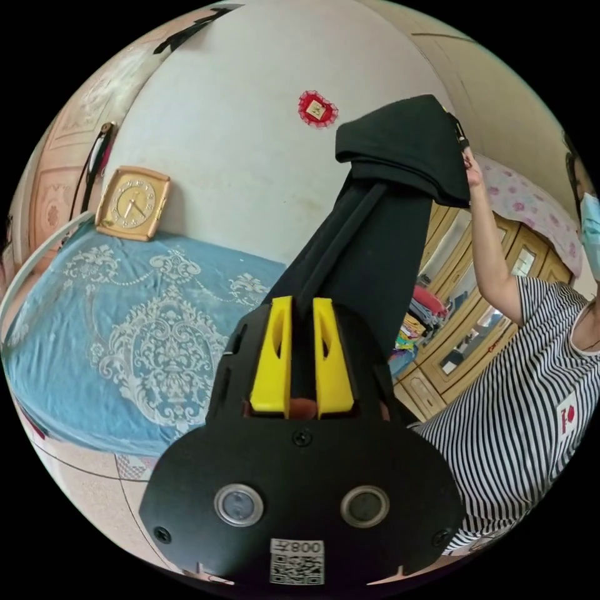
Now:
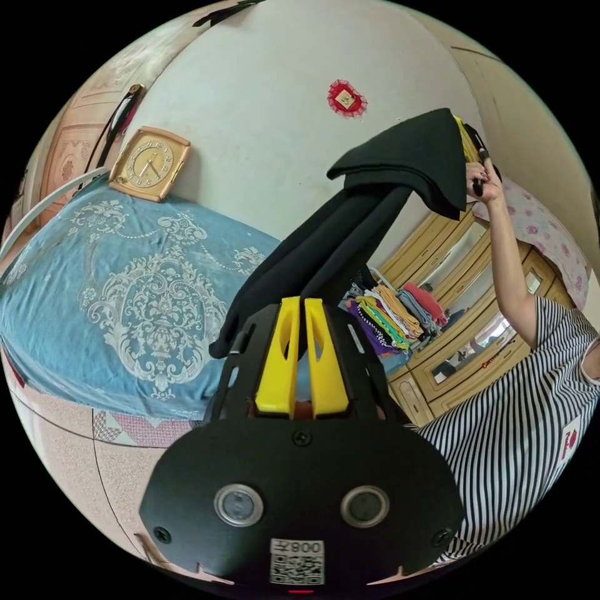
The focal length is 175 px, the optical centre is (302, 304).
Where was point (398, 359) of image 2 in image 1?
[404, 358]
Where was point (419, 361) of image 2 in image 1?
[426, 355]
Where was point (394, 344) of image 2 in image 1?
[397, 347]
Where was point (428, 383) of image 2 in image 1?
[437, 375]
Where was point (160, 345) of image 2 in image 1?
[175, 391]
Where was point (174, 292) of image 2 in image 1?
[178, 335]
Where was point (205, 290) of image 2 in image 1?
[208, 328]
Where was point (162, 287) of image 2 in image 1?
[165, 332]
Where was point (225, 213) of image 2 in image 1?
[215, 242]
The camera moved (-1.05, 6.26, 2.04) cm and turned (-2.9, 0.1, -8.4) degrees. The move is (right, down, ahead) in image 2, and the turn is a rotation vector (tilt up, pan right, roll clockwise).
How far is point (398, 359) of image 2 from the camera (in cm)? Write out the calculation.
Same point in image 1: (404, 358)
Lens distortion: too large to triangulate
Depth by eye ≈ 139.5 cm
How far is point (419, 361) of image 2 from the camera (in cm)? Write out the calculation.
Same point in image 1: (426, 355)
Lens distortion: too large to triangulate
Depth by eye ≈ 175.3 cm
